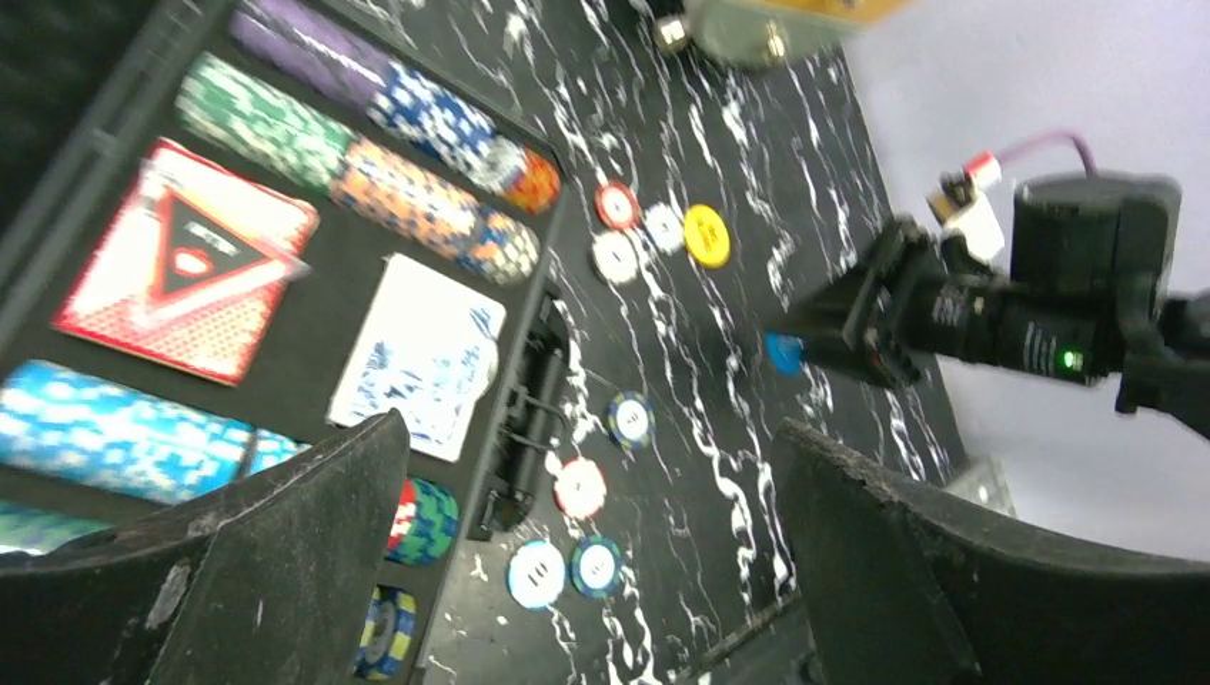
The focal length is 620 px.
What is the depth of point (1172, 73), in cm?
55.0
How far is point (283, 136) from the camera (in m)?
0.28
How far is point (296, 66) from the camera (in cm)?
30.1
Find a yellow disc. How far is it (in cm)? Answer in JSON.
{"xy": [708, 241], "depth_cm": 52.6}
